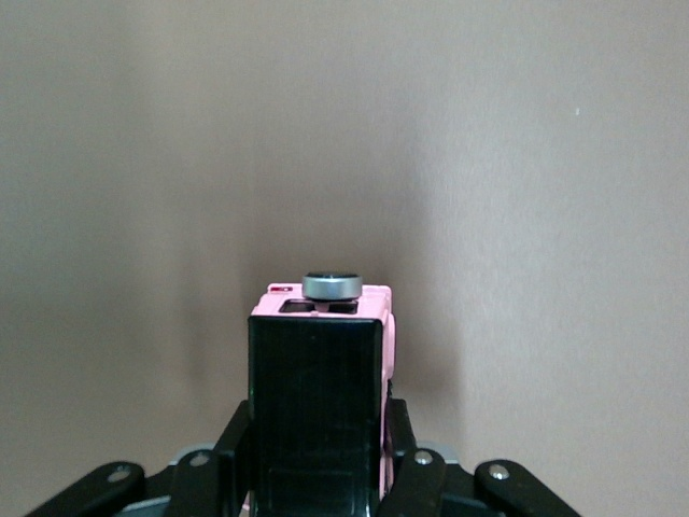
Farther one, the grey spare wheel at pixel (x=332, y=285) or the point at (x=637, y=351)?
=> the point at (x=637, y=351)
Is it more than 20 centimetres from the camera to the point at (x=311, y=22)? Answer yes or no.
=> no
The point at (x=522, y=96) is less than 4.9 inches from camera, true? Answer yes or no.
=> no
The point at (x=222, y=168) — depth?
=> 17.8 centimetres
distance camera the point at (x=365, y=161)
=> 17.2 centimetres
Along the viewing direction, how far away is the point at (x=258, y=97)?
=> 17.5 centimetres
